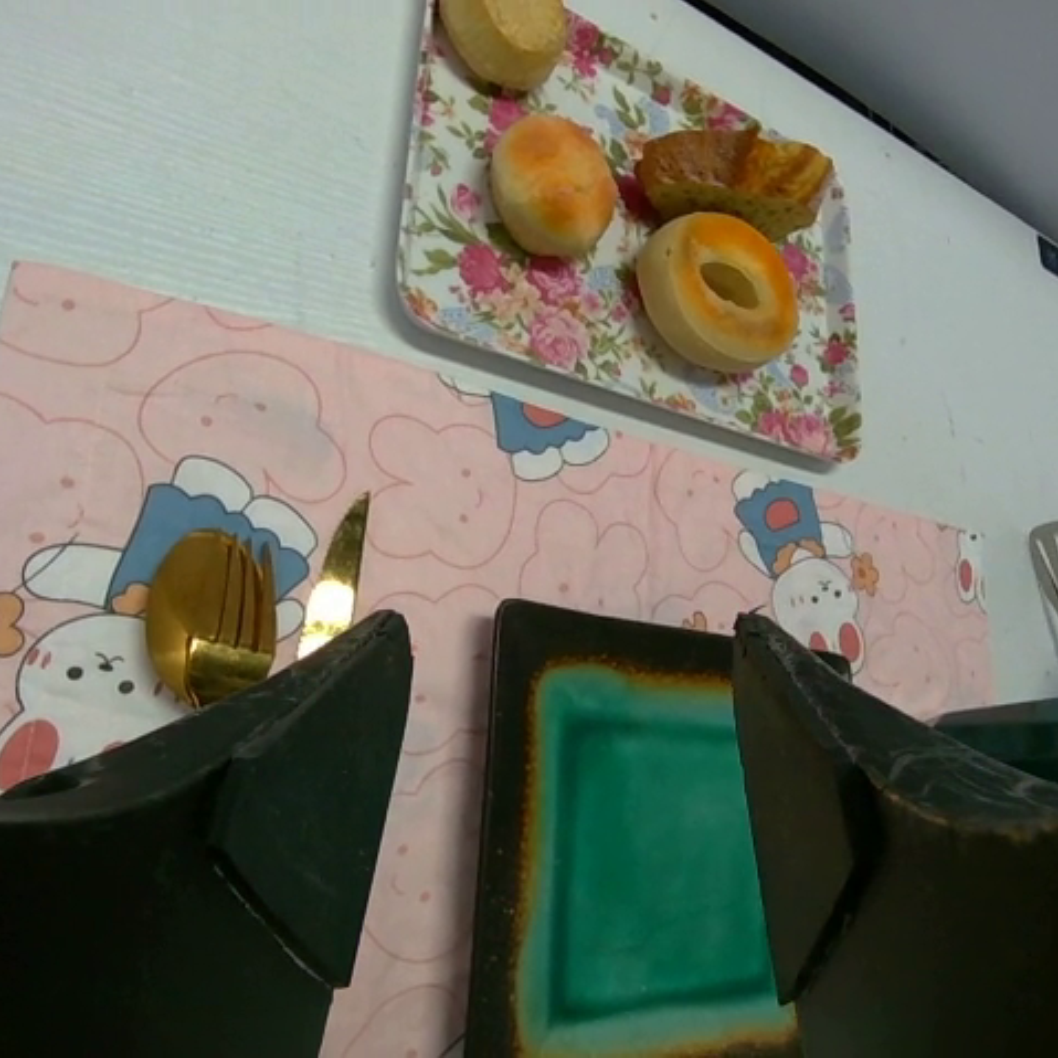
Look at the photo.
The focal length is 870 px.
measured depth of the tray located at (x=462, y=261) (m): 0.40
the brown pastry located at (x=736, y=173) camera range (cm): 44
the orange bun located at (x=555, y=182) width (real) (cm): 6
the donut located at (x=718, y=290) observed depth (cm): 46
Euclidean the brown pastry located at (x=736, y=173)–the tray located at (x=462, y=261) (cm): 15
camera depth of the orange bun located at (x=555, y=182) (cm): 40
